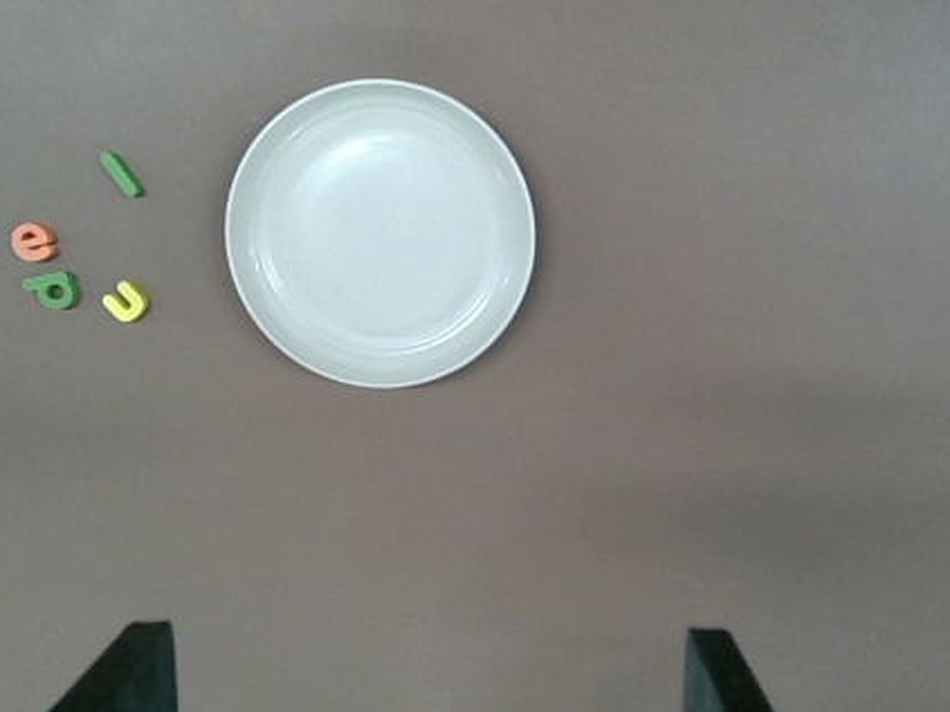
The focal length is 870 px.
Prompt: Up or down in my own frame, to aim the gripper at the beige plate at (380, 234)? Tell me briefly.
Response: It's up in the gripper's frame.

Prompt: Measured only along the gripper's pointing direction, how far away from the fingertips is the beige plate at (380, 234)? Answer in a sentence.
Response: The fingertips would draw even with the beige plate at (380, 234) after a forward move of 16.8 in.

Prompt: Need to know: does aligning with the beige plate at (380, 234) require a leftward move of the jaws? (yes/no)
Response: Yes

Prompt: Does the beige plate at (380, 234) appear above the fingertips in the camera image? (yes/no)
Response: Yes.

